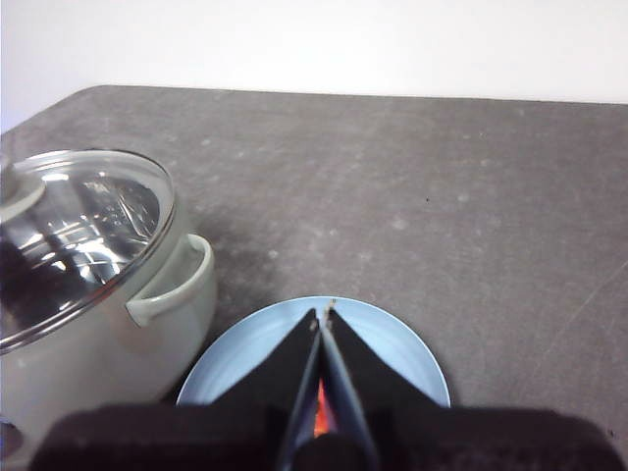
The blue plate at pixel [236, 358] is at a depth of 375 mm.
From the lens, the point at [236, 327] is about 381 mm away.
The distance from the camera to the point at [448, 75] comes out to 719 mm.
